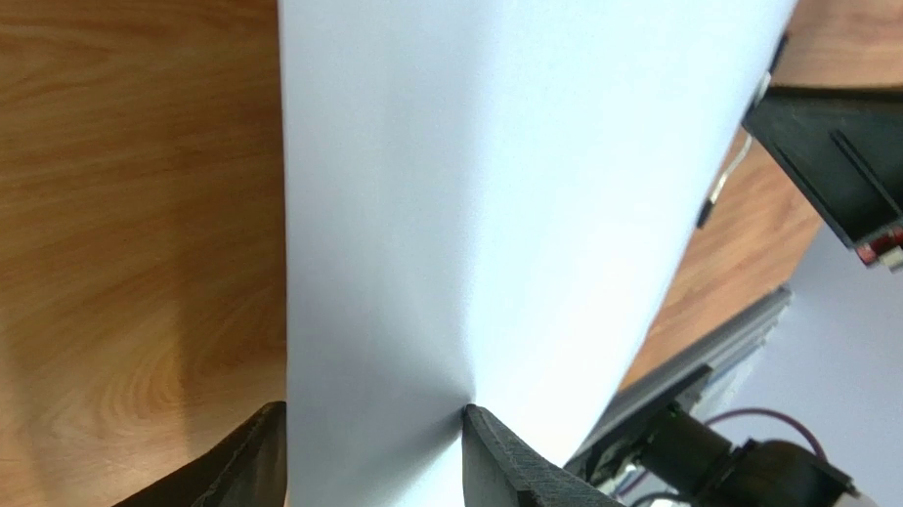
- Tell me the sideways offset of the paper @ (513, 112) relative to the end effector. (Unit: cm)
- right: 3.6 cm
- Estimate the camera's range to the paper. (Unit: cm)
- 16.5 cm
